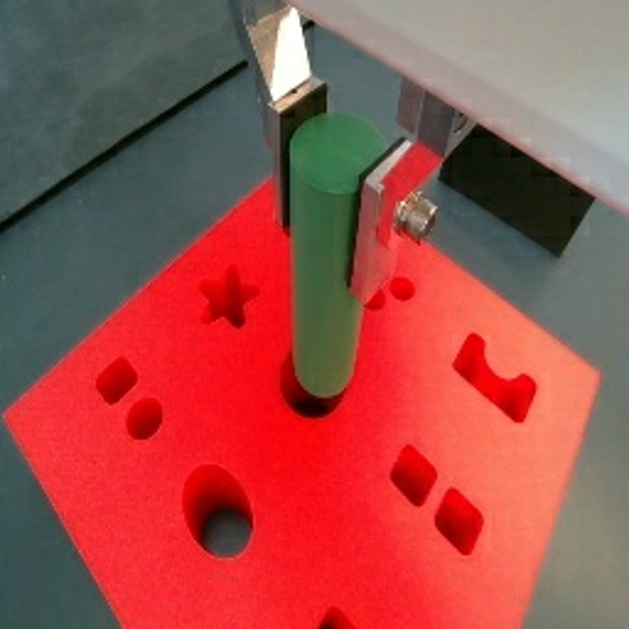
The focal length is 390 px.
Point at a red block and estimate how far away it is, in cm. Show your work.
Location: (433, 490)
Opposite edges: (64, 361), (552, 523)
Size in pixels = sqrt((552 - 64)**2 + (523 - 361)**2) = 514 px
True size ~ 25.1 cm
Distance from the camera = focal length * true size / size in pixels = 390 * 25.1 / 514 = 19.0 cm
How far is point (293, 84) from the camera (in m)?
0.13
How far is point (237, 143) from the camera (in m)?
0.38
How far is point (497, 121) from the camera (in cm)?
6.8
